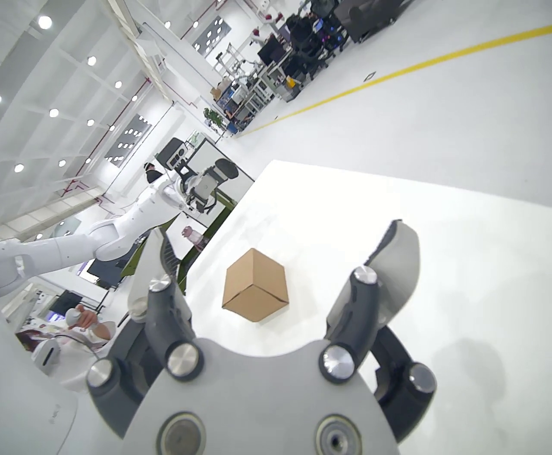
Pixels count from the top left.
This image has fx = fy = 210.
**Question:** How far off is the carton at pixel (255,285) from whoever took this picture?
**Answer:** ~32 centimeters

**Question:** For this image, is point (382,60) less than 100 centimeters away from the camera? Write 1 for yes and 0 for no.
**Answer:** 0

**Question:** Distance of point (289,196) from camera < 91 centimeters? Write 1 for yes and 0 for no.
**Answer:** 1

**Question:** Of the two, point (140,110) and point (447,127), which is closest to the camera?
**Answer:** Point (447,127)

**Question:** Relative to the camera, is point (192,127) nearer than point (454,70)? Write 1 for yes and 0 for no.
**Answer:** 0

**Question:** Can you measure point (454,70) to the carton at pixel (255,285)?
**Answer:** ~186 centimeters

